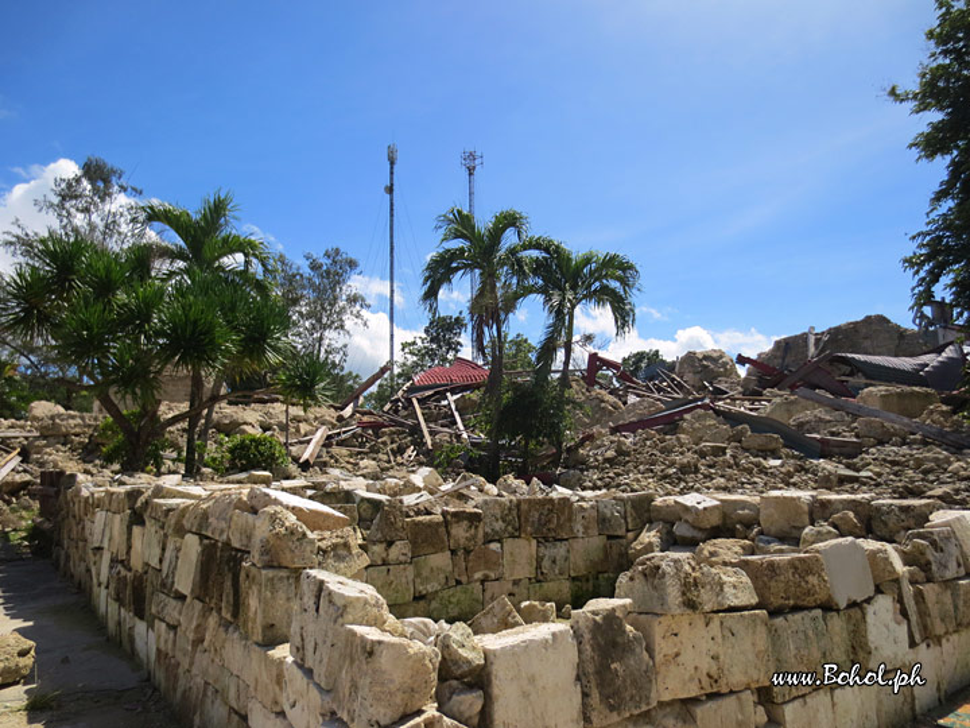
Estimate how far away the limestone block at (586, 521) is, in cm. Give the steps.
Edges: (585, 501), (585, 537)
Actual size ≈ 39.3 cm
Apparent size = 537 − 501 = 36 px
Focal length ≈ 670 px
Distance from the camera = focal length × actual size ÷ apparent size = 670 × 39.3 ÷ 36 = 731.4 cm
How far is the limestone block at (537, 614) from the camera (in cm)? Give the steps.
Edges: (518, 612), (557, 612)
Actual size ≈ 27.6 cm
Apparent size = 557 − 518 = 39 px
Distance from the camera = focal length × actual size ÷ apparent size = 670 × 27.6 ÷ 39 = 474.2 cm
